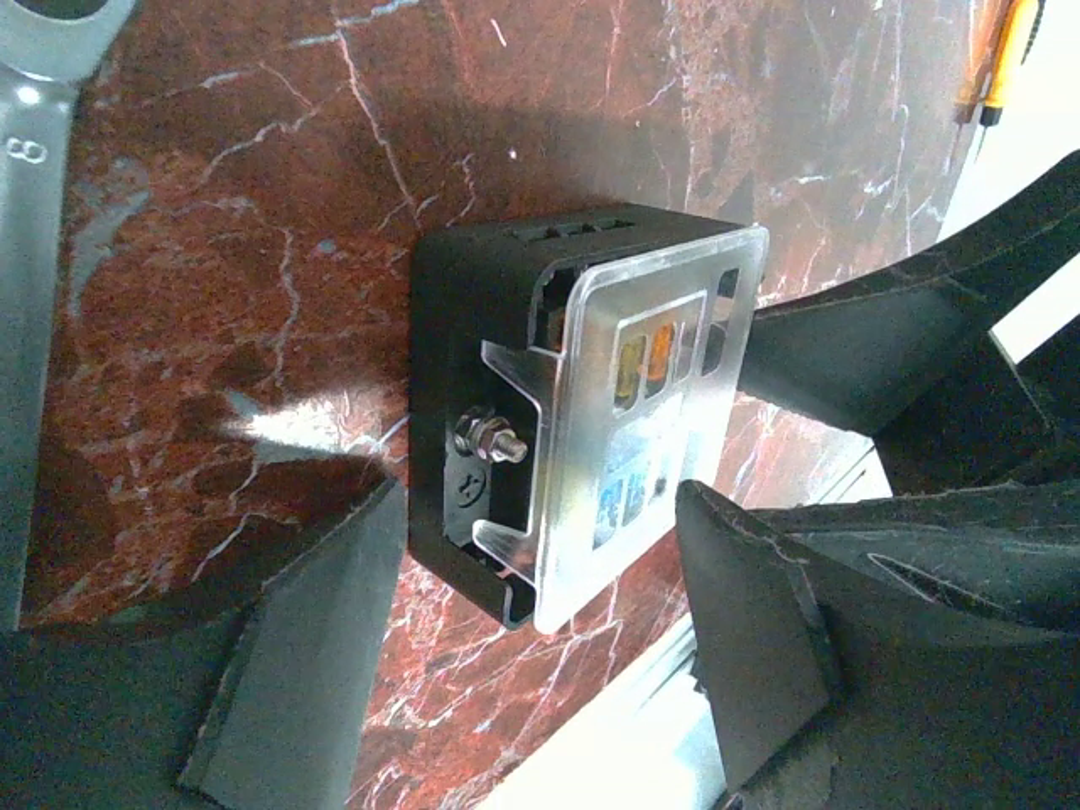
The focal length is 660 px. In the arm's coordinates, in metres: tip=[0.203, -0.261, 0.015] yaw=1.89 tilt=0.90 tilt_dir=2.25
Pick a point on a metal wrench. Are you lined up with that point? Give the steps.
Metal wrench: pixel (54, 41)
Going straight down, the gripper lands at: (514, 486)
Gap right in the picture ~ -0.054 m
Gap up in the picture ~ 0.092 m
Picture right, in the arm's axes = (cos(yaw), sin(yaw)) = (cos(1.89), sin(1.89)) = (-0.314, 0.949)
Picture up, in the arm's axes = (-sin(yaw), cos(yaw)) = (-0.949, -0.314)
Move = gap right * picture right + gap up * picture up = -0.054 * (-0.314, 0.949) + 0.092 * (-0.949, -0.314) = (-0.070, -0.080) m
New position = tip + move = (0.203, -0.261) + (-0.070, -0.080) = (0.133, -0.341) m
Length of the move = sqrt((-0.070)**2 + (-0.080)**2) = 0.106 m
Lined up (within 0.02 m)? 0.106 >= 0.02, so no
